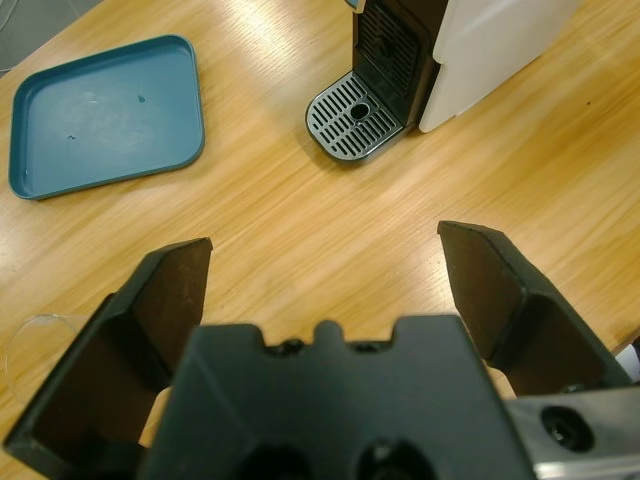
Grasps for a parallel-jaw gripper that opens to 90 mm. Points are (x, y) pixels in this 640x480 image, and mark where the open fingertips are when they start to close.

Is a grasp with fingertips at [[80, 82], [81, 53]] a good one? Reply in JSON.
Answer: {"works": true}

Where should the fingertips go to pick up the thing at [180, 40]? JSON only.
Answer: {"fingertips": [[106, 168], [107, 194]]}

